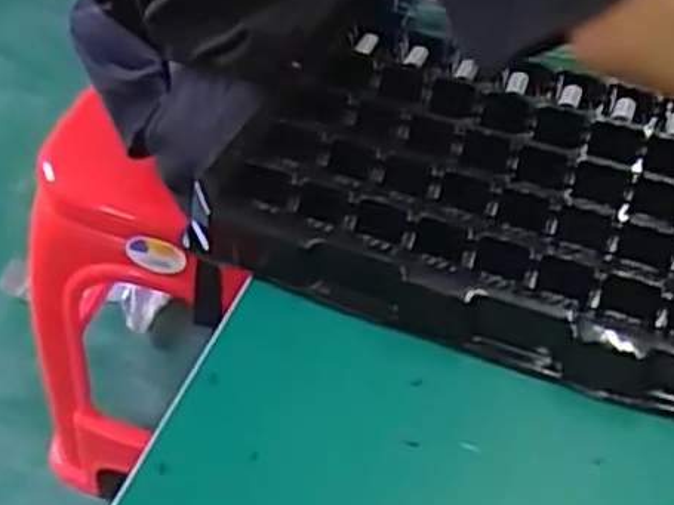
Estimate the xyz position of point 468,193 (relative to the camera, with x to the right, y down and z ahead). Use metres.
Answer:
(0.070, -0.031, 0.508)

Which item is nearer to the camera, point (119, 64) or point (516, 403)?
point (516, 403)

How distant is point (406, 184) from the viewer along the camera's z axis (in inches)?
20.40

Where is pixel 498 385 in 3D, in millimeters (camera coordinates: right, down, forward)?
(77, 63, 457)

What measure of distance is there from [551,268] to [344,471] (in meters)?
0.141

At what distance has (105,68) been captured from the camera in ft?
2.561

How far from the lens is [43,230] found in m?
0.938

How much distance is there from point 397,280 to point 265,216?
0.077m

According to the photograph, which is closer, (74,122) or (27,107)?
(74,122)

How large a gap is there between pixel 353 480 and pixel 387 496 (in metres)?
0.017

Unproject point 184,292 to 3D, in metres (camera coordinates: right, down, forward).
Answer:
(-0.140, 0.037, 0.905)

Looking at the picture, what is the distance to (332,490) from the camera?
0.422 meters

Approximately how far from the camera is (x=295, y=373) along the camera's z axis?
1.522ft

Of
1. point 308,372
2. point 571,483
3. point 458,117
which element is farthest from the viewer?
point 458,117

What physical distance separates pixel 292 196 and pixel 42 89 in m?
1.182

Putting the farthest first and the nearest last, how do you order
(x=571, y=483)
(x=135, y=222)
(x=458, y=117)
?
(x=135, y=222) > (x=458, y=117) > (x=571, y=483)

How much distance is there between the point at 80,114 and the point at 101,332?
0.491 metres

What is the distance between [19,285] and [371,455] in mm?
1035

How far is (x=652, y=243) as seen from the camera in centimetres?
48.5

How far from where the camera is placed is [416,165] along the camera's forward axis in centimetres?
52.3

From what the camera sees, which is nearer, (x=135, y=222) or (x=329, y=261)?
(x=329, y=261)

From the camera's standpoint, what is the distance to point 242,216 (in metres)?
0.490

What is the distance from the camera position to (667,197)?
1.647 ft
